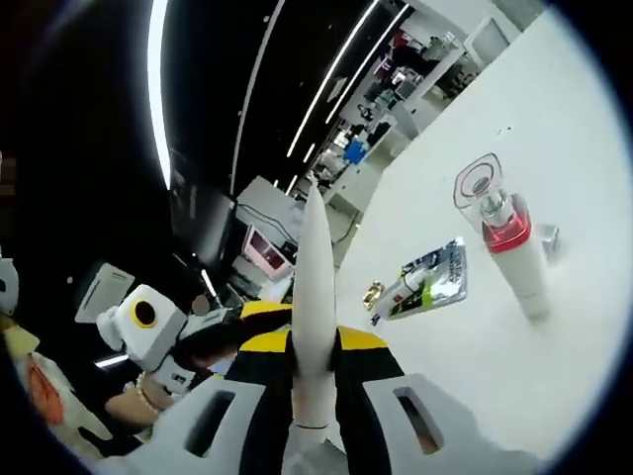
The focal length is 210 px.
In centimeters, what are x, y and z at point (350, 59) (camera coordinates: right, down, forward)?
(90.6, -438.9, 369.9)

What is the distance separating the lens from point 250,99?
8.941ft

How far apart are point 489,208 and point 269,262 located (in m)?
0.886

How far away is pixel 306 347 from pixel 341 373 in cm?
2.4

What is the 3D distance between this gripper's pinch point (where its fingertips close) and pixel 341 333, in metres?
0.032

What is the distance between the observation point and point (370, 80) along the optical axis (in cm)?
402.9

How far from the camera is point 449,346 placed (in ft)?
0.635

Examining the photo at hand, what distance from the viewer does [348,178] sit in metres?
2.931

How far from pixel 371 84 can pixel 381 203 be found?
505.2cm

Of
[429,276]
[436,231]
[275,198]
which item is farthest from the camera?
[275,198]

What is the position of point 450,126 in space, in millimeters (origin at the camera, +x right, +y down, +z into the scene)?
(506, -414, 570)

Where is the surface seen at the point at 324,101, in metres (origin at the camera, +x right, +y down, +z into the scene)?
(0.291, -3.597, 4.664)

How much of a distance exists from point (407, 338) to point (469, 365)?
0.125 m

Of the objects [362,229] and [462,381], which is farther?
[362,229]

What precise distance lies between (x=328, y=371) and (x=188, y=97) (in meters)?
2.734

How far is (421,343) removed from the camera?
23.9 centimetres

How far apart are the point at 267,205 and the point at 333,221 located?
1679 mm

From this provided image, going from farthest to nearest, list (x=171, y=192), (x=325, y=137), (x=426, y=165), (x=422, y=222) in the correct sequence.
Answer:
(x=325, y=137), (x=171, y=192), (x=426, y=165), (x=422, y=222)

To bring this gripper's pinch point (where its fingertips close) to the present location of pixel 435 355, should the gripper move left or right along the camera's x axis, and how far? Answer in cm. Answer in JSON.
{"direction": "right", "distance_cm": 14.5}

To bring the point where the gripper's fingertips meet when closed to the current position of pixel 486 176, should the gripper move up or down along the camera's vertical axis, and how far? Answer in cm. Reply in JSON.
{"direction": "up", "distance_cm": 9.1}

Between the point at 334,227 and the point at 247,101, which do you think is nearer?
the point at 247,101

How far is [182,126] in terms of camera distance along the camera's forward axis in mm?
1945

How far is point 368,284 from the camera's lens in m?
0.510

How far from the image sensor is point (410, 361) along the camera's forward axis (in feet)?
0.762

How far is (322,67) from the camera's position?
340.1cm

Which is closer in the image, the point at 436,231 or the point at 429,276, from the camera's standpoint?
the point at 429,276

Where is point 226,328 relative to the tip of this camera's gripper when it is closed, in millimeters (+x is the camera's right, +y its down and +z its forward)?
(-90, 25, 35)
